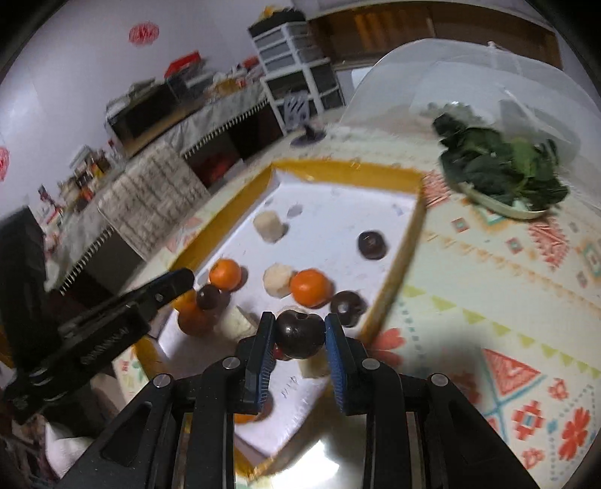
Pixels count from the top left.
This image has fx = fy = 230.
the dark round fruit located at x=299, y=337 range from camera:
11 cm
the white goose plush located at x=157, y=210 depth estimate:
Not found
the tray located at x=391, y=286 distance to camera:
17 cm
